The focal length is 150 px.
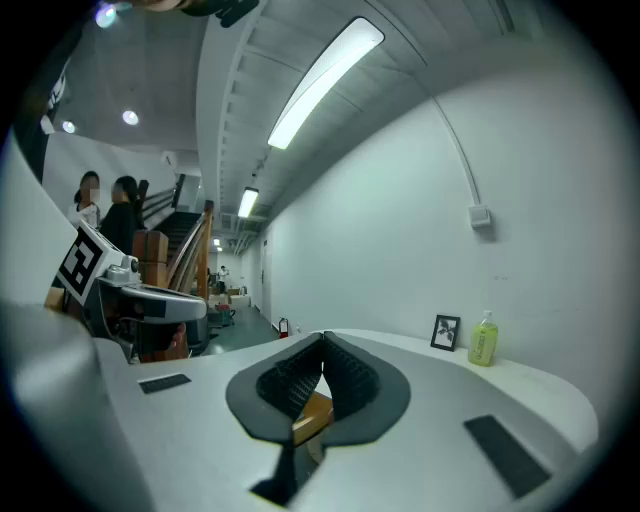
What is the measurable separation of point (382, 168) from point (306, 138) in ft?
3.741

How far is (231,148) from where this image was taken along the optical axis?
4.942 feet

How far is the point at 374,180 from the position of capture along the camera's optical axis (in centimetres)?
100.8

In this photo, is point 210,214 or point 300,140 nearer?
point 300,140

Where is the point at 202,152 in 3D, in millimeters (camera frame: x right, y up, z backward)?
(-1402, 1220, -1225)

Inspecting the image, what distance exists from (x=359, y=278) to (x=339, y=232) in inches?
17.71

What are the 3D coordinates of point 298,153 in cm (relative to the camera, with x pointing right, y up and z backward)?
(-36.2, 140.5, -175.1)

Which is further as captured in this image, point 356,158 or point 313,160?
point 313,160

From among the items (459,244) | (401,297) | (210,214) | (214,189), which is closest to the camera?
(459,244)

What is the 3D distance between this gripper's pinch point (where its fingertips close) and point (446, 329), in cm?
78.1

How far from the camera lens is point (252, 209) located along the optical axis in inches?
129.39

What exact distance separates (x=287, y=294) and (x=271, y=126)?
2.195 meters

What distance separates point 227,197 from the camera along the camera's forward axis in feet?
8.920

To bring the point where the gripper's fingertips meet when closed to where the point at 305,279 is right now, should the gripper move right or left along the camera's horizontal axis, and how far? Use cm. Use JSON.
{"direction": "left", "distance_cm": 23.2}

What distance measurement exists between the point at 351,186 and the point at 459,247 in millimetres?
938

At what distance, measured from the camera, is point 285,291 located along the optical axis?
7.550ft

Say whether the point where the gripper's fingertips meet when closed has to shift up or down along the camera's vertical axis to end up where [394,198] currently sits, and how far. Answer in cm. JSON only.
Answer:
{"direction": "up", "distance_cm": 44.1}

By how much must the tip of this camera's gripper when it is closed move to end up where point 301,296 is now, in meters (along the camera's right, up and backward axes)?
(-0.294, -0.403, -1.728)

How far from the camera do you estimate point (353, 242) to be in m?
1.161

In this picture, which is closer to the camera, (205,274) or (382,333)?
(382,333)

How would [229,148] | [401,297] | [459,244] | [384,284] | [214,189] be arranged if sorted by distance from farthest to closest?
[214,189], [229,148], [384,284], [401,297], [459,244]

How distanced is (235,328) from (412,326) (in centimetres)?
317.4

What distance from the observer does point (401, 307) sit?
2.644 ft

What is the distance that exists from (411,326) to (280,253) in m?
2.269

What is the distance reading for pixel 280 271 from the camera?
8.351ft

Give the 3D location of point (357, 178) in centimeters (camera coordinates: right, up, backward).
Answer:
(26.0, 66.8, -114.8)

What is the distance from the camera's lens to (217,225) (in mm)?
3746
